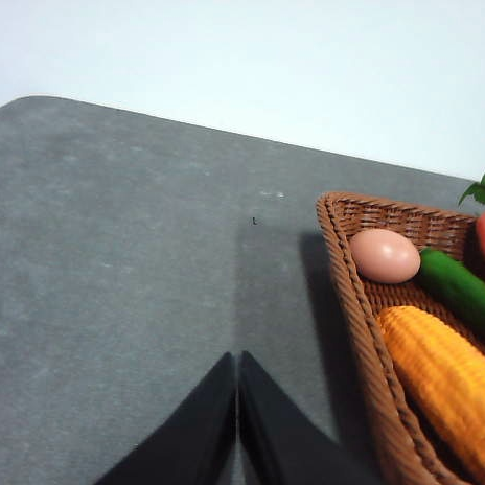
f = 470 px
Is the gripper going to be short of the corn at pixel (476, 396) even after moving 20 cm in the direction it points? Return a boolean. False
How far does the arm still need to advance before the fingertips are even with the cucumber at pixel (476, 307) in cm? Approximately 21.6 cm.
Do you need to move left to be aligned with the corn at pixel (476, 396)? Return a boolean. False
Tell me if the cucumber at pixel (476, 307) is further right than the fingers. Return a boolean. True
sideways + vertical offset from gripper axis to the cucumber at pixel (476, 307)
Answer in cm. Right 17.8 cm, down 9.4 cm.
